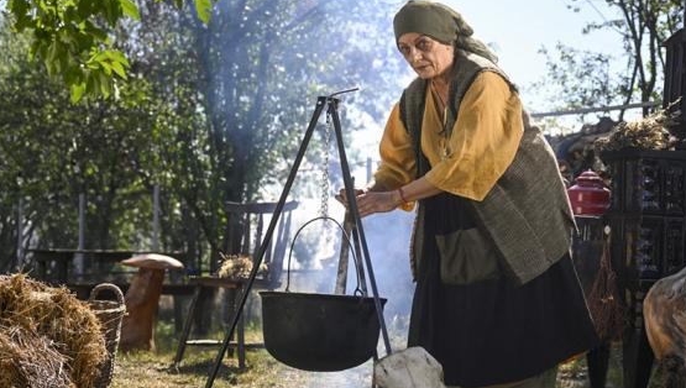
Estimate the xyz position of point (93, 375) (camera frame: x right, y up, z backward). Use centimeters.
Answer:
(-128, -93, -509)

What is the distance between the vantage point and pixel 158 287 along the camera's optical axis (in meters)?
8.15

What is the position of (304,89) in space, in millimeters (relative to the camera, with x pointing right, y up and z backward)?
(-579, 1575, -15102)

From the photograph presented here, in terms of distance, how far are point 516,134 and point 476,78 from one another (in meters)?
0.27

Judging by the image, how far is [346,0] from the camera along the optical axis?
15.5 m

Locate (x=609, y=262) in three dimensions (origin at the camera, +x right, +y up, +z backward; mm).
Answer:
(1438, -370, -5406)

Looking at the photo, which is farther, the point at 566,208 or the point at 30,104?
the point at 30,104

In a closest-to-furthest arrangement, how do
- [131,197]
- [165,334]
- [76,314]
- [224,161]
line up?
[76,314] < [165,334] < [224,161] < [131,197]

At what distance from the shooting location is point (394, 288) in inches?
421

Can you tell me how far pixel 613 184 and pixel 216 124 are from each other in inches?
388

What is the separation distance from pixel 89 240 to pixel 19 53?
3.84 meters

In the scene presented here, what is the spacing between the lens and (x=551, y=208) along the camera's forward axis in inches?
162

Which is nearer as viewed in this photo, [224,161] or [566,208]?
[566,208]

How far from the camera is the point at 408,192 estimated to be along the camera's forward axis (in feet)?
12.9

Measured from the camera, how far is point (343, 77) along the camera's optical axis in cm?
1606

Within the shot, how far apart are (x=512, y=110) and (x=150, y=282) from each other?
15.8ft

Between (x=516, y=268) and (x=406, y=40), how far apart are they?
3.31 feet

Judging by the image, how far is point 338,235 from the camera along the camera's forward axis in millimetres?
11174

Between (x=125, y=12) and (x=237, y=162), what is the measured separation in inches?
375

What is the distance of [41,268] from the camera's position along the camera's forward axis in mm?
10350

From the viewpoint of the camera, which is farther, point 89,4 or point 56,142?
point 56,142

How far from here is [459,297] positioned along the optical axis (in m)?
4.13

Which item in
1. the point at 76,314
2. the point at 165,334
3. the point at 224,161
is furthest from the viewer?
the point at 224,161
